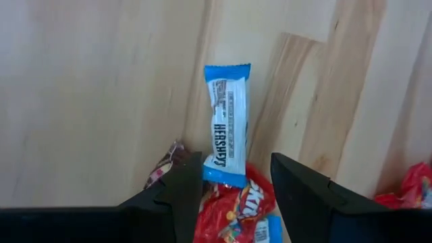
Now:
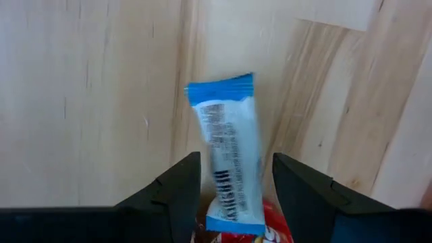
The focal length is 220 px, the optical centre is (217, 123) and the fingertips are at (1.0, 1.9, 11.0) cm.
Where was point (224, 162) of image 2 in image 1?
[222, 118]
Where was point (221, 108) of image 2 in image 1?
[225, 82]
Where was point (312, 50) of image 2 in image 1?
[289, 52]
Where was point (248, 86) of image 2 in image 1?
[245, 71]
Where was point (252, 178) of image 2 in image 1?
[241, 134]
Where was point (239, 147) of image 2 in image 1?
[235, 110]
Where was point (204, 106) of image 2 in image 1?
[214, 81]
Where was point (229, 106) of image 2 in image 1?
[231, 83]
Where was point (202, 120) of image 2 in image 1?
[211, 90]
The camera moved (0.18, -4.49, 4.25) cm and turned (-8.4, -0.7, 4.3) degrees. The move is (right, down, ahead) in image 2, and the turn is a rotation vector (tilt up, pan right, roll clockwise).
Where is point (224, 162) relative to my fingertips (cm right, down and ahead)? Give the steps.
Same point in image 1: (222, 118)
Lens distortion: small
With the camera's turn undone = (222, 118) rotated by (8.4, 0.7, -4.3) degrees = (223, 85)
Shift in y = 85 - 162 = -77 px
Pixels from centre = 85 - 123 = -38 px
Depth = (focal length · move down - pixels from centre · move ahead) / shift = (220 · (-4.49) - (-38) · 4.25) / (-77) = (-987.8 - (-161.5)) / (-77) = -826.3 / (-77) = 10.7 cm
Right of the camera = (x - centre x) · depth / focal length = (224 - 217) · 10.7 / 220 = 0.3 cm
Down from the camera = (y - centre y) · depth / focal length = (162 - 123) · 10.7 / 220 = 1.9 cm
From the fingertips = (right, down, depth) - fingertips = (0.3, 1.9, 10.7) - (1.0, 1.9, 11.0) = (-0.7, 0.0, -0.3) cm
Would the fingertips close on that exact spot? yes
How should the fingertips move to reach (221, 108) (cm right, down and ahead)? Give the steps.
Same point in image 1: (225, 82)
Lens distortion: small
With the camera's turn undone = (225, 82) rotated by (8.4, 0.7, -4.3) degrees = (224, 47)
Shift in y = 47 - 108 = -61 px
Pixels from centre = 47 - 123 = -76 px
Depth = (focal length · move down - pixels from centre · move ahead) / shift = (220 · (-4.49) - (-76) · 4.25) / (-61) = (-987.8 - (-323)) / (-61) = -664.8 / (-61) = 10.9 cm
Right of the camera = (x - centre x) · depth / focal length = (221 - 217) · 10.9 / 220 = 0.2 cm
Down from the camera = (y - centre y) · depth / focal length = (108 - 123) · 10.9 / 220 = -0.7 cm
From the fingertips = (right, down, depth) - fingertips = (0.2, -0.7, 10.9) - (1.0, 1.9, 11.0) = (-0.8, -2.6, -0.1) cm
Would the fingertips close on that exact spot? no
